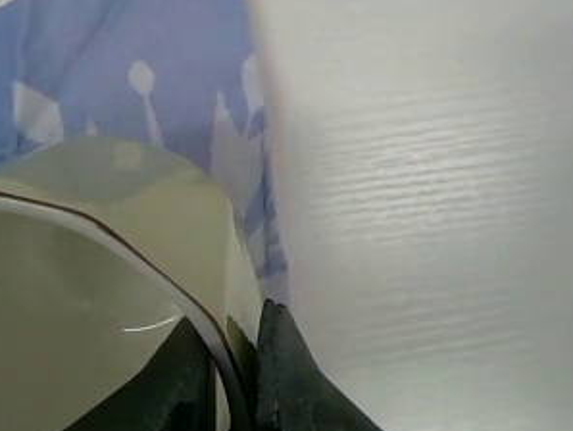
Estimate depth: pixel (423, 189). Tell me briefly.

Roughly 26.2 cm.

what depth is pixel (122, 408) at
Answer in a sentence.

The depth is 9.2 cm.

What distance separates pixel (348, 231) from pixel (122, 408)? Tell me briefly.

Around 17.5 cm.

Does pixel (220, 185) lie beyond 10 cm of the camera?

yep

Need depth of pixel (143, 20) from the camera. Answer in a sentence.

Its depth is about 25.5 cm.

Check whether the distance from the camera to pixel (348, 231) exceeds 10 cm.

yep

